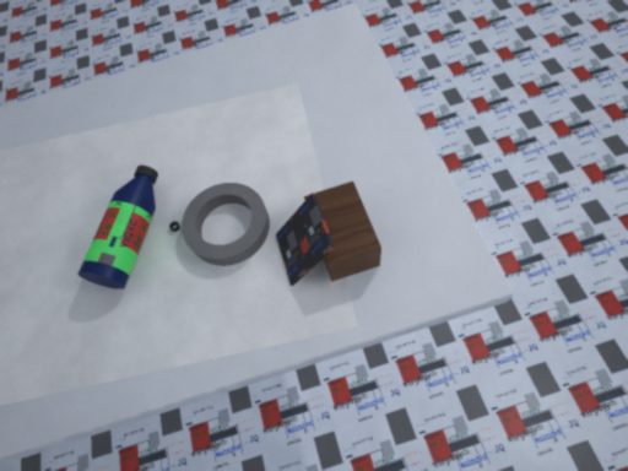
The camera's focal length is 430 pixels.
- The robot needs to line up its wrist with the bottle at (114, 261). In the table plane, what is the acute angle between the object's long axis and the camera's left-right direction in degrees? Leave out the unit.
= 79
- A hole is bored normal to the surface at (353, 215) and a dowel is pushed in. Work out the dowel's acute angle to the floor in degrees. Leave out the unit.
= 90
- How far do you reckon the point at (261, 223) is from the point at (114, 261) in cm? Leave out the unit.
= 18.6
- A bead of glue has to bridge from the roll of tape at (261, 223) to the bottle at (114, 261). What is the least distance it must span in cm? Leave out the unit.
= 4.5
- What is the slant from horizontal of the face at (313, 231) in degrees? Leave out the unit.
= 50
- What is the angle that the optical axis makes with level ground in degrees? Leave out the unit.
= 63
